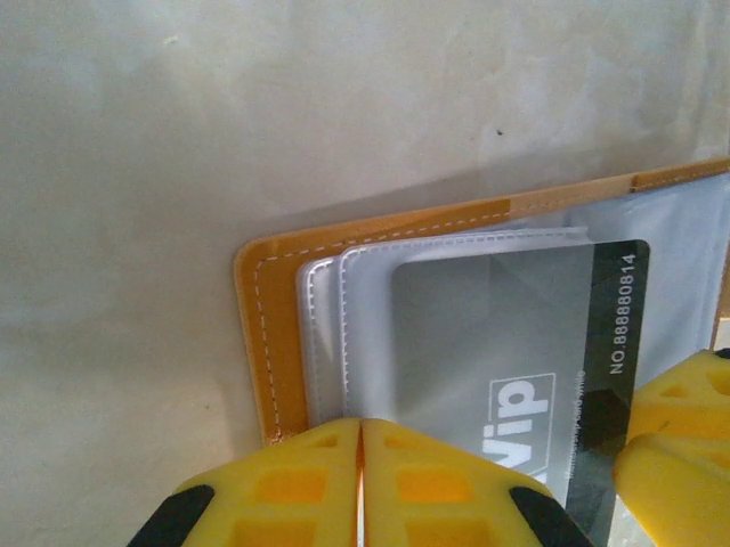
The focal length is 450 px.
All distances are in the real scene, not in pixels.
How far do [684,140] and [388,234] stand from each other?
4.75 inches

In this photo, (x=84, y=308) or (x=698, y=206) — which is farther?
(x=698, y=206)

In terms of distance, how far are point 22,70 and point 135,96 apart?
0.013 metres

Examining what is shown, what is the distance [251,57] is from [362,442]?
6.6 cm

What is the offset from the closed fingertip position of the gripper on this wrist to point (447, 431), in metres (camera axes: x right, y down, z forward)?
(0.018, -0.002, 0.001)

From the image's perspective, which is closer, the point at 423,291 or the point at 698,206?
the point at 423,291

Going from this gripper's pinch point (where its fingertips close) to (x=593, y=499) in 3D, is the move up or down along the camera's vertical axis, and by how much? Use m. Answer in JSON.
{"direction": "down", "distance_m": 0.020}

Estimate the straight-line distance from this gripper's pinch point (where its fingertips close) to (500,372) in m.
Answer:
0.032

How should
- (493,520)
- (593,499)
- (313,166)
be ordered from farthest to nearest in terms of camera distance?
(593,499) → (313,166) → (493,520)

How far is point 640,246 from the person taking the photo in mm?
97

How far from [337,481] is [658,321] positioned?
4.13 inches

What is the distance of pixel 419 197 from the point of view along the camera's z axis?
0.302 ft

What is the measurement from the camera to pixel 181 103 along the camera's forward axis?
2.55 inches

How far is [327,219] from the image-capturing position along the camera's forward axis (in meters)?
0.083

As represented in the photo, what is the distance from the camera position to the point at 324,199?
0.081m

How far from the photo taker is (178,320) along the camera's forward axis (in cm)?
7.3

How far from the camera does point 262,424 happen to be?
0.280 ft

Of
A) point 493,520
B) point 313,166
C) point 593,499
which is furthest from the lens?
point 593,499

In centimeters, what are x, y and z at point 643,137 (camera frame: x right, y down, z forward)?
(8.4, -4.1, 13.0)

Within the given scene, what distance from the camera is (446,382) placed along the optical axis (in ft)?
0.300

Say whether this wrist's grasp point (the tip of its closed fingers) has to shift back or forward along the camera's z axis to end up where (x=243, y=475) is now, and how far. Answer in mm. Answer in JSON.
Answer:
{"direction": "back", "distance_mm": 27}

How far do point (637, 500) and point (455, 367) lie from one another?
0.049 m

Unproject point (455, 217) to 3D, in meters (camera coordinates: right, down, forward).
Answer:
(0.020, -0.012, 0.091)

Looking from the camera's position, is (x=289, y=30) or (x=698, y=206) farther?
(x=698, y=206)

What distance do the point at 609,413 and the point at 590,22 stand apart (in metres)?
0.092

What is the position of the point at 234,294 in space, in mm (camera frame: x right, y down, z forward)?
(-21, 3, 77)

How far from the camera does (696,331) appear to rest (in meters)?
0.131
